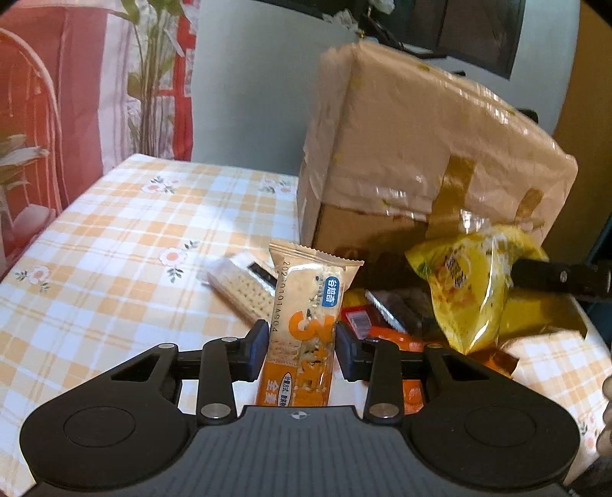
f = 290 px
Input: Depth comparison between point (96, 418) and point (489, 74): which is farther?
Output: Point (489, 74).
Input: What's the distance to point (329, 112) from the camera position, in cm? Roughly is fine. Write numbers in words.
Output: Twenty-one centimetres.
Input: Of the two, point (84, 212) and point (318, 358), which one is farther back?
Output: Point (84, 212).
